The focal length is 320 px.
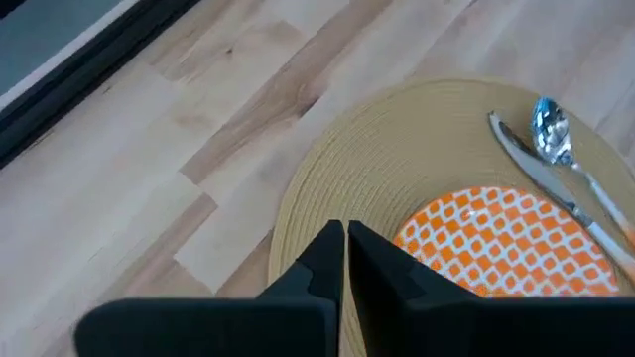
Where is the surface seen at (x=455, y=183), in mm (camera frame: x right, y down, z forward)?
(122, 3, 287)

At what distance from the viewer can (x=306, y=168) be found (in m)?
0.275

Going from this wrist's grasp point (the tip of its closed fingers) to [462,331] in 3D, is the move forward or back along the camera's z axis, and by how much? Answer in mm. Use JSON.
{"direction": "back", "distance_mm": 70}

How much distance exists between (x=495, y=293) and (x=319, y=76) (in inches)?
9.13

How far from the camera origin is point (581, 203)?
0.298 m

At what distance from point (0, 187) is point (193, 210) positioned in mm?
147

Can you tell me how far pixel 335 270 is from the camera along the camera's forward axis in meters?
0.070

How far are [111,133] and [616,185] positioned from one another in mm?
462

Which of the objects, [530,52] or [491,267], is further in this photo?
[530,52]

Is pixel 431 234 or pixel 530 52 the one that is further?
pixel 530 52

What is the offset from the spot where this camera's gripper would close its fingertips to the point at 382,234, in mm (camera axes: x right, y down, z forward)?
(42, 26, 162)

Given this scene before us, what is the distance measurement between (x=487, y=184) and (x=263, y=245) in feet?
0.677

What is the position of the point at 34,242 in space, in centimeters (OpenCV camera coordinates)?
(-21.8, 4.7, 24.2)

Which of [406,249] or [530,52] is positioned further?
[530,52]

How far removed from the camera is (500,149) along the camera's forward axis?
0.299m

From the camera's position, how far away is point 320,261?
74 mm

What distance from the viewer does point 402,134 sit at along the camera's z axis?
0.290 metres

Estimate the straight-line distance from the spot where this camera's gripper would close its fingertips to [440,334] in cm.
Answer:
6.5

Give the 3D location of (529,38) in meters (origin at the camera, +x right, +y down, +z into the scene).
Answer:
(0.215, -0.147, 0.326)

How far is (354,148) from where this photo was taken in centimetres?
28.3

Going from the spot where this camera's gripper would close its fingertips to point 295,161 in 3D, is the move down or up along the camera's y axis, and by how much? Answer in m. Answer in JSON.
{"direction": "up", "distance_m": 0.036}

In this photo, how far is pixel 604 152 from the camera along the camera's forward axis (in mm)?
312

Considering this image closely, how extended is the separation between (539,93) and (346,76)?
194mm

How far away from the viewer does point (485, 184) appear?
0.290 metres
